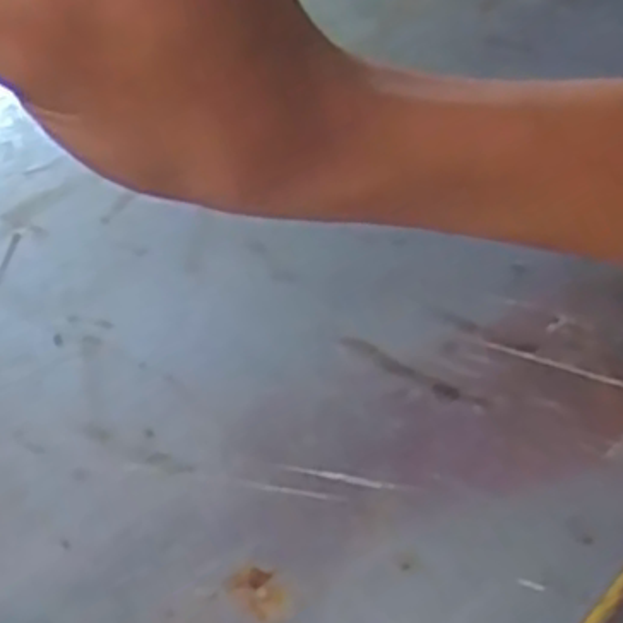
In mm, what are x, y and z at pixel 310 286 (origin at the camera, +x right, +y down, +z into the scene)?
(0, -7, 288)

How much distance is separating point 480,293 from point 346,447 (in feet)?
0.224

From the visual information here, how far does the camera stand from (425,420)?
0.805 feet

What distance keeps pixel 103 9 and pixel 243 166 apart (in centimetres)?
4.2

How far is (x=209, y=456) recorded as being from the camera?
0.242 m

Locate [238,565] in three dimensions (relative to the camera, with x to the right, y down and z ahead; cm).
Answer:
(-1.5, 5.4, 21.8)

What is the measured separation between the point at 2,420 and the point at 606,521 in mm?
146

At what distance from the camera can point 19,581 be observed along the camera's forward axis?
0.220 meters

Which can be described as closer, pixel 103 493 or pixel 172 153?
pixel 172 153

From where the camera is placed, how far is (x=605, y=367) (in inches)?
10.12

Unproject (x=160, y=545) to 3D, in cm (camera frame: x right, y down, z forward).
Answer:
(-3.3, 5.1, 22.4)

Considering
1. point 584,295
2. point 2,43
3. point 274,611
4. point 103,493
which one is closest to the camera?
point 2,43

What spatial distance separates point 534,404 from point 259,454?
2.70 inches

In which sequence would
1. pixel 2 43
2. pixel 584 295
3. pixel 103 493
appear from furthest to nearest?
pixel 584 295
pixel 103 493
pixel 2 43

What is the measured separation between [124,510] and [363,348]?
0.244ft

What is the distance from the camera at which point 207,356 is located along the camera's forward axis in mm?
268

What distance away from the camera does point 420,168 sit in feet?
0.732

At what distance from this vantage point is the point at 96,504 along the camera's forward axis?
0.768 feet

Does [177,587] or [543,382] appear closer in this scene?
[177,587]

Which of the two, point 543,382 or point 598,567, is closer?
point 598,567

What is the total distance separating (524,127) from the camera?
222 mm

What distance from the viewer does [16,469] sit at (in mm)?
243

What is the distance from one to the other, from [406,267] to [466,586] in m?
0.110
